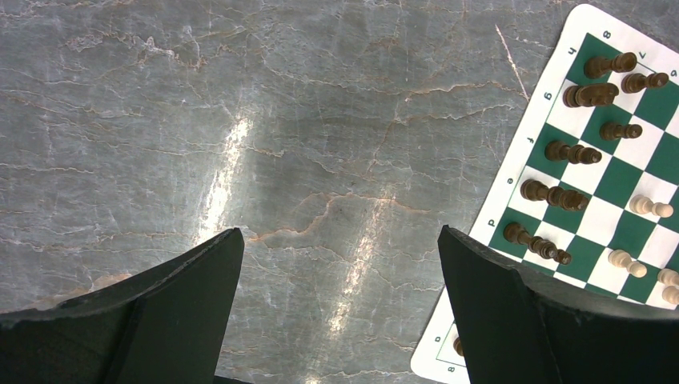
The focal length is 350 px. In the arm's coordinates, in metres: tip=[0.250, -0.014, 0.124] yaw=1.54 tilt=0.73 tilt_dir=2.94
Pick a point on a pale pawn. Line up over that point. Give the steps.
Pale pawn: pixel (620, 260)
Where the gripper would land: (318, 194)
Error right in the image ≈ 0.269 m
Error up in the image ≈ -0.065 m
Image right, in the arm's axes = (cos(yaw), sin(yaw)) = (cos(1.54), sin(1.54)) = (0.031, 1.000)
Image up, in the arm's axes = (-sin(yaw), cos(yaw)) = (-1.000, 0.031)
Move = error right × image right + error up × image up = 0.269 × (0.031, 1.000) + (-0.065) × (-1.000, 0.031) = (0.073, 0.267) m
Target = tip + move = (0.250, -0.014) + (0.073, 0.267) = (0.323, 0.253) m
Distance to move = √(0.073² + 0.267²) = 0.277 m
Lined up before the move (within 0.02 m)? 0.277 ≥ 0.02, so no
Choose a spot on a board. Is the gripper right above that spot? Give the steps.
Board: pixel (632, 171)
Where the gripper would land: (318, 194)
Error right in the image ≈ 0.274 m
Error up in the image ≈ 0.014 m
Image right, in the arm's axes = (cos(yaw), sin(yaw)) = (cos(1.54), sin(1.54)) = (0.031, 1.000)
Image up, in the arm's axes = (-sin(yaw), cos(yaw)) = (-1.000, 0.031)
Move = error right × image right + error up × image up = 0.274 × (0.031, 1.000) + 0.014 × (-1.000, 0.031) = (-0.006, 0.274) m
Target = tip + move = (0.250, -0.014) + (-0.006, 0.274) = (0.244, 0.260) m
Distance to move = √((-0.006)² + 0.274²) = 0.274 m
Lined up (within 0.02 m)? 0.274 ≥ 0.02, so no
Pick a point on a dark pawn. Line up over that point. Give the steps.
Dark pawn: pixel (580, 155)
Where the gripper would land: (318, 194)
Error right in the image ≈ 0.189 m
Error up in the image ≈ 0.031 m
Image right, in the arm's axes = (cos(yaw), sin(yaw)) = (cos(1.54), sin(1.54)) = (0.031, 1.000)
Image up, in the arm's axes = (-sin(yaw), cos(yaw)) = (-1.000, 0.031)
Move = error right × image right + error up × image up = 0.189 × (0.031, 1.000) + 0.031 × (-1.000, 0.031) = (-0.025, 0.190) m
Target = tip + move = (0.250, -0.014) + (-0.025, 0.190) = (0.225, 0.176) m
Distance to move = √((-0.025)² + 0.190²) = 0.192 m
Lined up before the move (within 0.02 m)? 0.192 ≥ 0.02, so no
